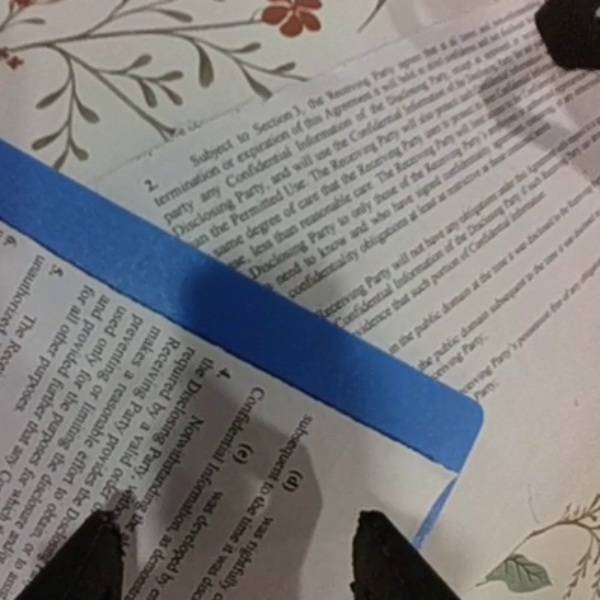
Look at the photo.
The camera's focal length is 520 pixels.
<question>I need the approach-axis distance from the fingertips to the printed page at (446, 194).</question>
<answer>about 7.0 cm</answer>
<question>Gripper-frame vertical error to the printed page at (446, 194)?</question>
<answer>up by 5.0 cm</answer>
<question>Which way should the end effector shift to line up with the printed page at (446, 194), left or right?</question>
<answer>right</answer>
